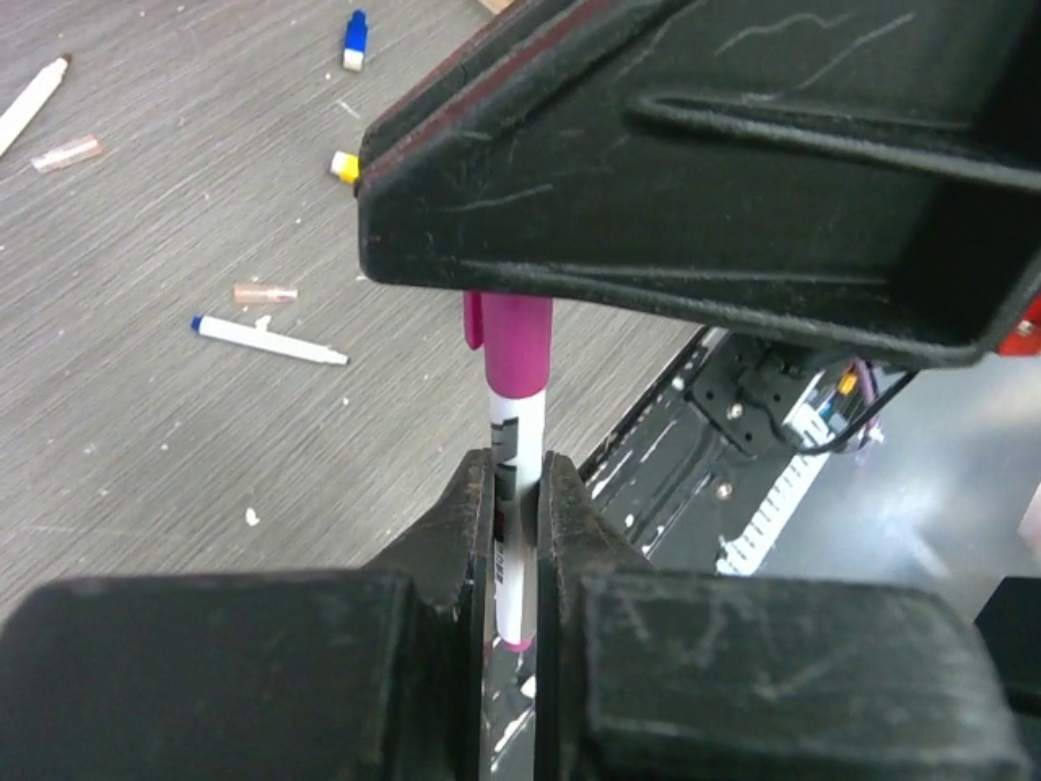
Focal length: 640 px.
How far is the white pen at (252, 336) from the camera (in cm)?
33.2
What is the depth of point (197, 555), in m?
0.323
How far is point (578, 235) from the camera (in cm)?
8.1
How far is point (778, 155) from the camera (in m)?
0.077
